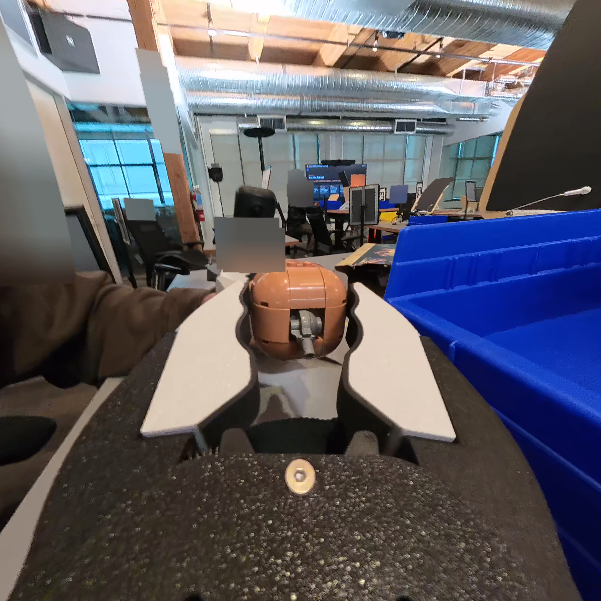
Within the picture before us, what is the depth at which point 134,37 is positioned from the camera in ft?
10.54

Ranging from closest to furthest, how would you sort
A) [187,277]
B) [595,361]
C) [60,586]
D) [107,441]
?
[60,586], [107,441], [595,361], [187,277]

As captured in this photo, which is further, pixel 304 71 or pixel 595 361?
pixel 304 71

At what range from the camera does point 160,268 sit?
678 millimetres

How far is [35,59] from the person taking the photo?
2.74 metres

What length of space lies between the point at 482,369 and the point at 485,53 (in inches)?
257.55

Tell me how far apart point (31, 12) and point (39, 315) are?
15.277ft

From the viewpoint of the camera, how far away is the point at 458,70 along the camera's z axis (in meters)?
4.70

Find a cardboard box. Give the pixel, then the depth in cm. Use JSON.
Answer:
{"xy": [367, 260], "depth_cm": 52.7}

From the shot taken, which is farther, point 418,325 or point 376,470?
point 418,325

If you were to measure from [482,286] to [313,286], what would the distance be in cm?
17.3

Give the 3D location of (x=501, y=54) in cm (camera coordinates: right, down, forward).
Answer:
(332.7, -406.2, 417.1)

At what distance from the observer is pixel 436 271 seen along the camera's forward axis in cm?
19.3

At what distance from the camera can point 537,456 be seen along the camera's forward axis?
0.334ft

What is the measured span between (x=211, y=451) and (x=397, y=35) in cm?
438.0

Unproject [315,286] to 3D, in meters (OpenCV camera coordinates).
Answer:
(0.007, -0.006, 0.115)

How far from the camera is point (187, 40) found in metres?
3.97

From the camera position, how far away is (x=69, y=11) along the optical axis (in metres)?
2.97
